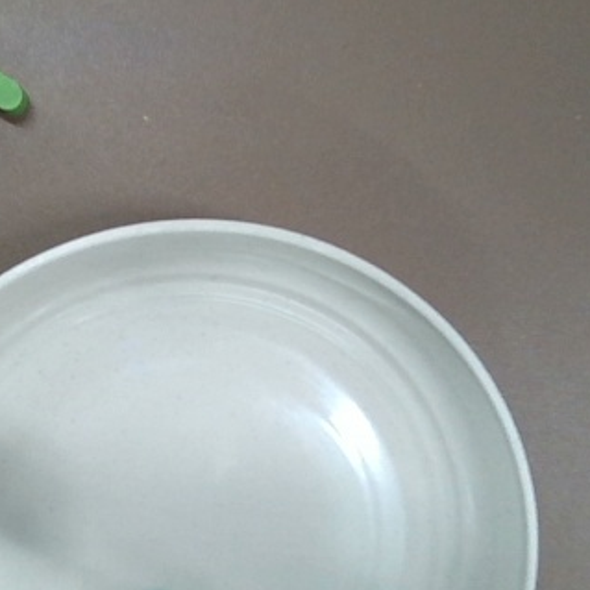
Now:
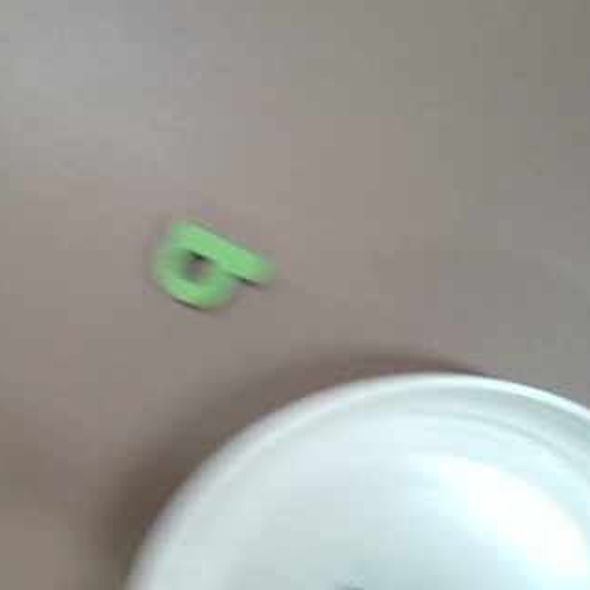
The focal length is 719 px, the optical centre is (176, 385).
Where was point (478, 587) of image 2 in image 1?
[263, 484]
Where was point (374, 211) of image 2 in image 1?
[153, 35]
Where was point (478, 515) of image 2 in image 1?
[264, 399]
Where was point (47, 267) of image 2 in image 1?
out of view
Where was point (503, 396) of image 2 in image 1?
[285, 250]
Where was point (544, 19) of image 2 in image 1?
out of view
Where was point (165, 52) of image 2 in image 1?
out of view
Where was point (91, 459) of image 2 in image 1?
out of view
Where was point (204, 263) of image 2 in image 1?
out of view
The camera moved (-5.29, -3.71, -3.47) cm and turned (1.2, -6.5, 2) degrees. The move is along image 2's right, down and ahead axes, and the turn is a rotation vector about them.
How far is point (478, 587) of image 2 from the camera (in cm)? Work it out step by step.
Match in image 1: (263, 484)
Lens distortion: small
With the camera's turn undone = (263, 484) rotated by (-1.2, 6.5, -2) degrees = (351, 497)
Disparity in x = 351 - 478 = -127 px
Pixels from centre = 351 - 176 = 175 px
Depth = (focal length * move right - pixels from centre * move ahead) / disparity = (719 * (-5.29) - 175 * (-3.47)) / (-127) = (-3803.51 - (-607.25)) / (-127) = -3196.26 / (-127) = 25.2 cm
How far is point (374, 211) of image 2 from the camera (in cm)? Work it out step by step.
Match in image 1: (153, 35)
Lens distortion: small
With the camera's turn undone = (153, 35) rotated by (-1.2, 6.5, -2) degrees = (223, 52)
Disparity in y = 52 - 211 = -159 px
Pixels from centre = 52 - 385 = -333 px
Depth = (focal length * move down - pixels from centre * move ahead) / disparity = (719 * (-3.71) - (-333) * (-3.47)) / (-159) = (-2667.49 - 1155.51) / (-159) = -3823 / (-159) = 24.0 cm
